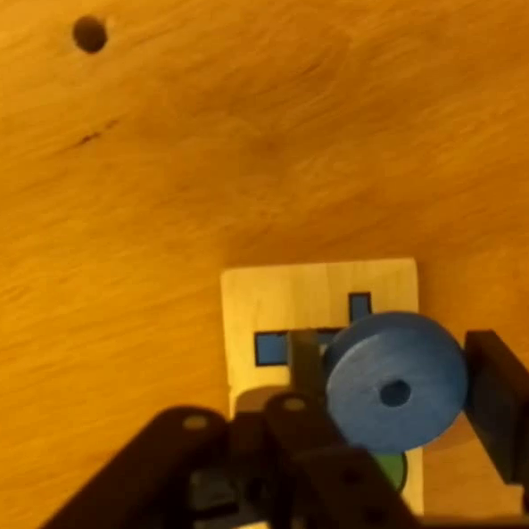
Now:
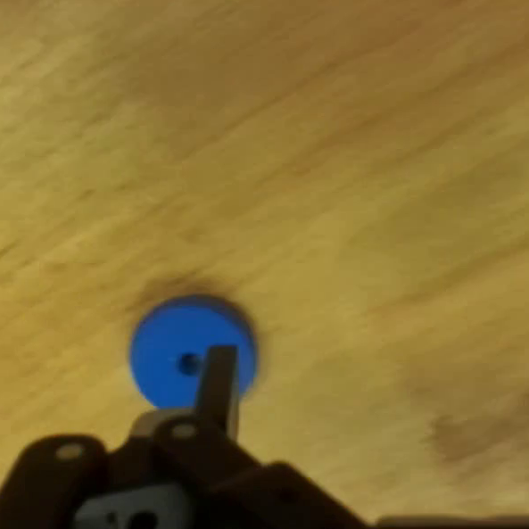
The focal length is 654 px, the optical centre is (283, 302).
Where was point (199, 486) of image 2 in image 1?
on the gripper
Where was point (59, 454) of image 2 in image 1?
on the gripper
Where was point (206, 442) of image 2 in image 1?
on the gripper
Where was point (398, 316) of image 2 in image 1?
out of view
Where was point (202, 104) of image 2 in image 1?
out of view
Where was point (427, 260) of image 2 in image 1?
out of view
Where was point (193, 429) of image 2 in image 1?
on the gripper
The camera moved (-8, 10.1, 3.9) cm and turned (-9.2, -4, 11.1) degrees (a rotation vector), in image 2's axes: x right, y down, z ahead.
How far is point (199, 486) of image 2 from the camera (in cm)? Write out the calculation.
Same point in image 1: it moves with the camera, so can't triangulate
Depth: about 10.2 cm
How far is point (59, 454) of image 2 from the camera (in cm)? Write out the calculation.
Same point in image 1: it moves with the camera, so can't triangulate
Depth: about 10.6 cm
